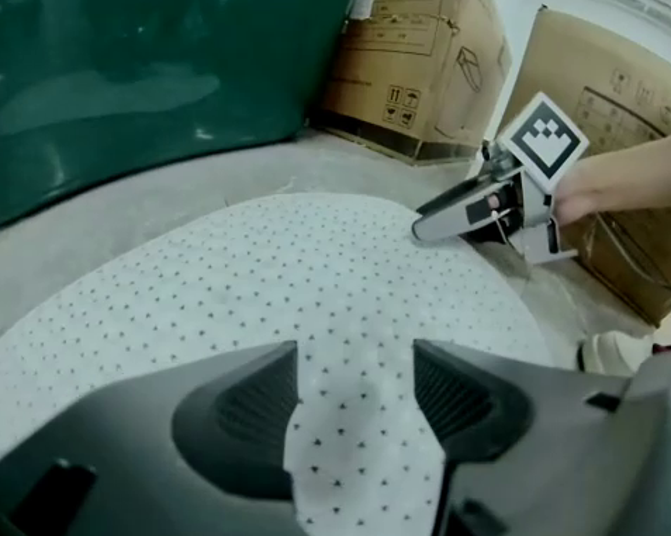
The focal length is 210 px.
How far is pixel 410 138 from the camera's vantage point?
1.442 feet

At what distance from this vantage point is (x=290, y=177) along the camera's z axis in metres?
0.315

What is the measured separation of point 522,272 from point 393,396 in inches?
9.66

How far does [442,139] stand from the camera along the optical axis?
49.8 centimetres

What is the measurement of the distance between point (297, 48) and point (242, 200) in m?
0.335

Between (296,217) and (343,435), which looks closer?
(343,435)

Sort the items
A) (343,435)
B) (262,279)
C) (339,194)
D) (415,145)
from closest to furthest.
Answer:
(343,435), (262,279), (339,194), (415,145)

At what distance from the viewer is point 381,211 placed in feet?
0.875

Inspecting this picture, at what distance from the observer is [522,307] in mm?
171

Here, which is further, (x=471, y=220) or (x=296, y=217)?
(x=296, y=217)

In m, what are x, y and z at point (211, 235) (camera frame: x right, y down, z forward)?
(-0.123, -0.029, 0.196)

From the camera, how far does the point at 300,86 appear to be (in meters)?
0.356

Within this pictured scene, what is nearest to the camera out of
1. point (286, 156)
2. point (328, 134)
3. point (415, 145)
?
point (286, 156)

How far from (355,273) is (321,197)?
140mm

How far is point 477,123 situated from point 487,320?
0.848 meters

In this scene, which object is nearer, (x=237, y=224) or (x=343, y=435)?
(x=343, y=435)

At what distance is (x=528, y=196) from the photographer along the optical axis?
0.141 metres

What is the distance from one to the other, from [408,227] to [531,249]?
0.465ft

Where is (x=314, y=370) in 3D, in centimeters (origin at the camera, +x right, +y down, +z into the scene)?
(-1.3, 6.2, 12.5)

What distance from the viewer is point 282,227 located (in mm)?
219

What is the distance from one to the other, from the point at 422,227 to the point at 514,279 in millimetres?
140

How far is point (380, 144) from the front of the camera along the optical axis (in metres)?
0.504

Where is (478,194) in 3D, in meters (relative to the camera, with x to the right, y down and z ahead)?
(0.136, -0.067, 0.166)
